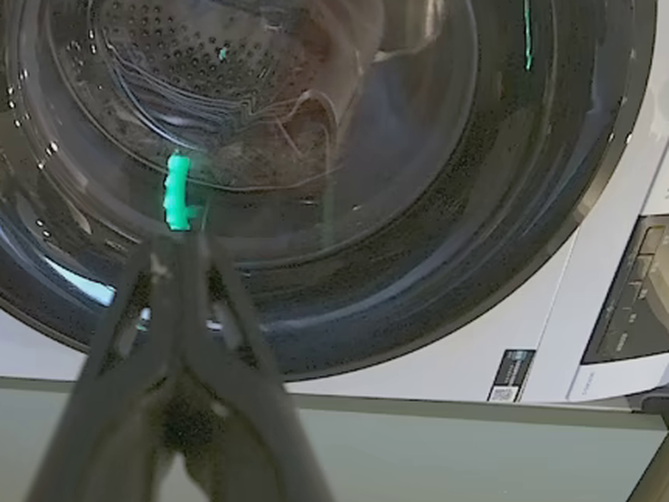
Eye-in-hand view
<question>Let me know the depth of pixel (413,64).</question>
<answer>approximately 48.0 centimeters</answer>
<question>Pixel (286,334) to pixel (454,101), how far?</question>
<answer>approximately 21.3 centimeters</answer>
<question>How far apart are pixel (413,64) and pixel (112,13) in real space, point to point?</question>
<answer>approximately 19.2 centimeters</answer>
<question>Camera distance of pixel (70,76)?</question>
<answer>approximately 47.3 centimeters</answer>
